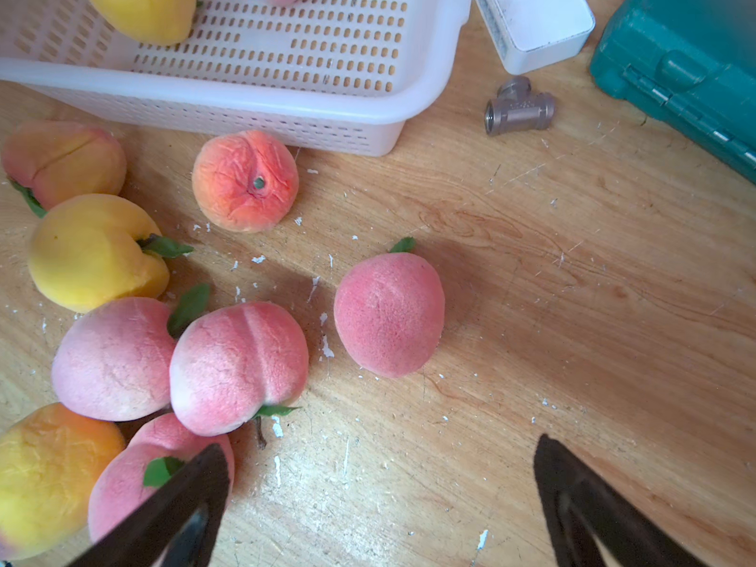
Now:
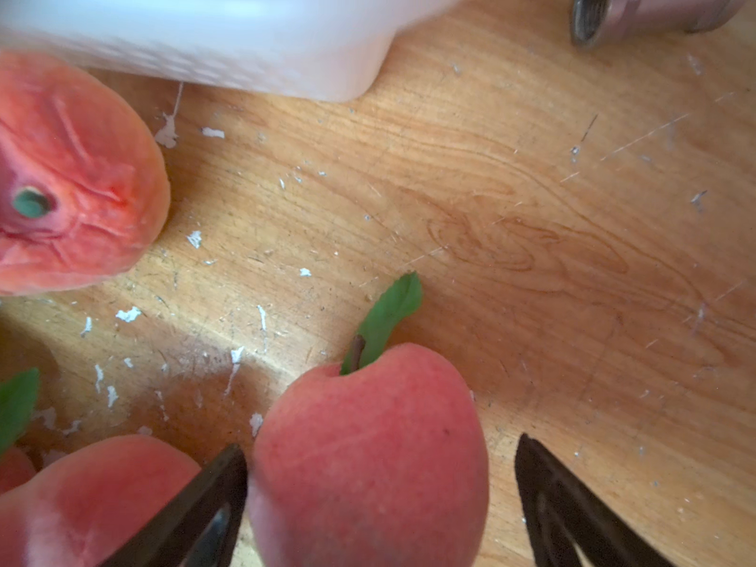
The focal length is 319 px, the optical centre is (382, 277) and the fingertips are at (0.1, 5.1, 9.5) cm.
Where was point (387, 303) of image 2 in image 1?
[397, 247]
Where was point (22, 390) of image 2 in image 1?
[202, 291]
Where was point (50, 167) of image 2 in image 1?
[269, 169]
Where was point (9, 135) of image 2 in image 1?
[260, 156]
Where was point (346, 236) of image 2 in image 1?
[377, 219]
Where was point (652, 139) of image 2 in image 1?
[528, 175]
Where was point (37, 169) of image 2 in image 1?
[265, 169]
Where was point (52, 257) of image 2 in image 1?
[260, 205]
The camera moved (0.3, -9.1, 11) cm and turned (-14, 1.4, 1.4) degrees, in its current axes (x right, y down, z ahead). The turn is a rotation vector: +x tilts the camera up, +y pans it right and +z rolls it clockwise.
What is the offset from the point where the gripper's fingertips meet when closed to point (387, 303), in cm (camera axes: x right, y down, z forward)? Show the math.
In image 1: (397, 247)
Lens distortion: small
Without the rotation = (397, 247) rotated by (14, -1.4, -1.4) degrees = (388, 165)
Disparity in y = 165 - 303 = -138 px
Pixels from centre = 165 - 277 = -112 px
Depth = (focal length · move down - pixels from centre · move ahead) / disparity = (319 · (-9.1) - (-112) · 11) / (-138) = (-2902.9 - (-1232)) / (-138) = -1670.9 / (-138) = 12.1 cm
Right of the camera = (x - centre x) · depth / focal length = (387 - 382) · 12.1 / 319 = 0.2 cm
Down from the camera = (y - centre y) · depth / focal length = (303 - 277) · 12.1 / 319 = 1.0 cm
Offset = (right, down, depth) - fingertips = (0.2, 1.0, 12.1) - (0.1, 5.1, 9.5) = (0.1, -4.1, 2.6) cm
Between the fingers? no
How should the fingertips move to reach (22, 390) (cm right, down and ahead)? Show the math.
In image 1: (202, 291)
Lens distortion: small
Without the rotation = (202, 291) rotated by (14, -1.4, -1.4) degrees = (188, 217)
Disparity in y = 217 - 390 = -173 px
Pixels from centre = 217 - 277 = -60 px
Depth = (focal length · move down - pixels from centre · move ahead) / disparity = (319 · (-9.1) - (-60) · 11) / (-173) = (-2902.9 - (-660)) / (-173) = -2242.9 / (-173) = 13.0 cm
Right of the camera ≈ -14.7 cm
Down from the camera ≈ 4.3 cm
Offset = (right, down, depth) - fingertips = (-14.7, 4.3, 13.0) - (0.1, 5.1, 9.5) = (-14.8, -0.8, 3.5) cm
Between the fingers? no
